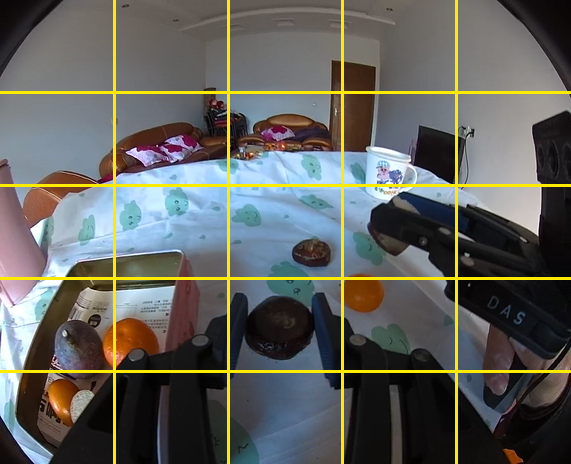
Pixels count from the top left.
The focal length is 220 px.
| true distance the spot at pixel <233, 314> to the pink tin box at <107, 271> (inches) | 7 |
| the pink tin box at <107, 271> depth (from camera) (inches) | 7 |
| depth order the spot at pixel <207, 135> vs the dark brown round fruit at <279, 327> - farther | spot at pixel <207, 135> |
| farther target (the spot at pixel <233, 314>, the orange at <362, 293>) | orange at <362, 293> |
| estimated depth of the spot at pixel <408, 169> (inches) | 15 |
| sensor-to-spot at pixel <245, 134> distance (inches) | 154 |
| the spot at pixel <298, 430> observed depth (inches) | 4 |
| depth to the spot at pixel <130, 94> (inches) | 74 |
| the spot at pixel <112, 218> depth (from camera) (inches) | 12 |
